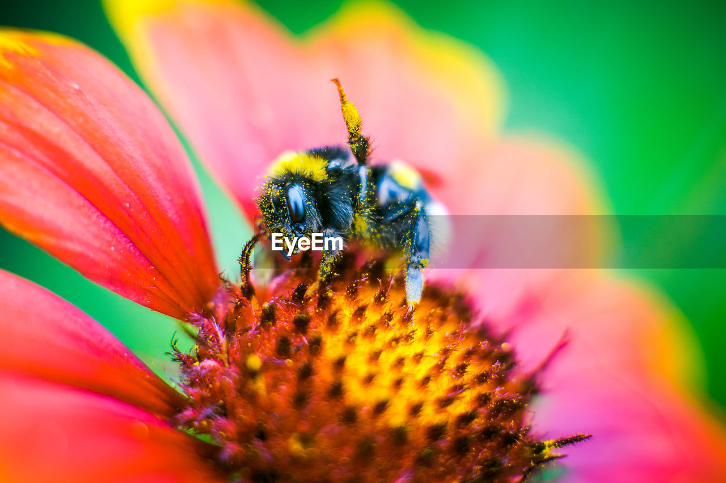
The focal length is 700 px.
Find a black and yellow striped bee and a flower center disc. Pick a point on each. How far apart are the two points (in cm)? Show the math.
Black and yellow striped bee: at (350, 200), depth ≈ 5.2 cm
Flower center disc: at (358, 388), depth ≈ 4.8 cm
Offset across the image ≈ 1.3 cm
Depth offset = 5.2 − 4.8 = 0.4 cm
Distance = √(offset across the image² + depth offset²) = √(1.3² + 0.4²) = 1.4 cm
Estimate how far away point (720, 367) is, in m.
0.063
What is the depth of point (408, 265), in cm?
5.5
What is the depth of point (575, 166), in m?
0.076
